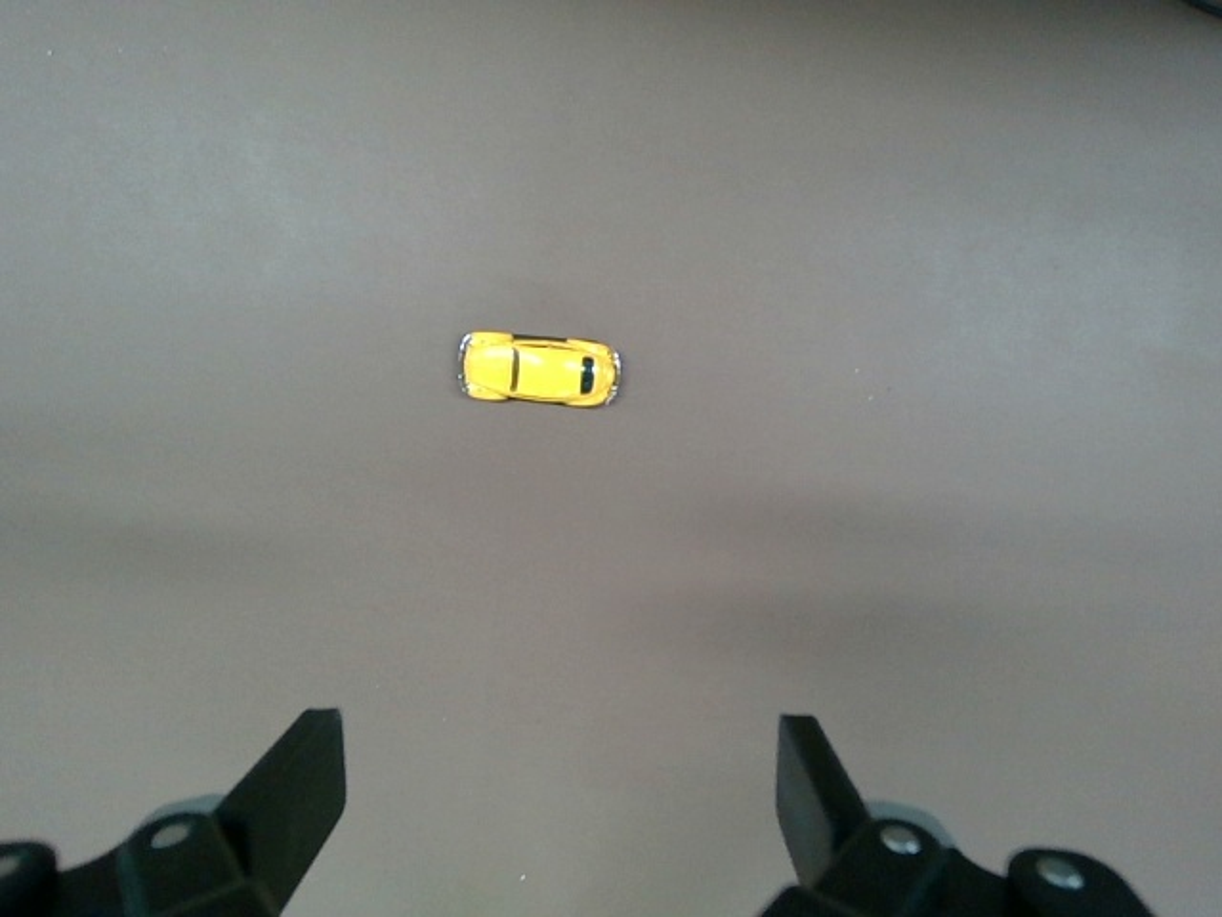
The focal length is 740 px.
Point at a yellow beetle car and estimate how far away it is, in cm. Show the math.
Location: (503, 367)
Opposite edges: (458, 363), (620, 374)
Span in pixels = √((620 - 458)² + (374 - 363)²) = 162 px
Actual span ≈ 11.3 cm
Depth = focal length × actual span / span in pixels = 740 × 11.3 / 162 = 51.6 cm
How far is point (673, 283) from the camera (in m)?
0.530
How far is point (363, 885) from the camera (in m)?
0.594
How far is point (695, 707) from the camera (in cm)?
58.3
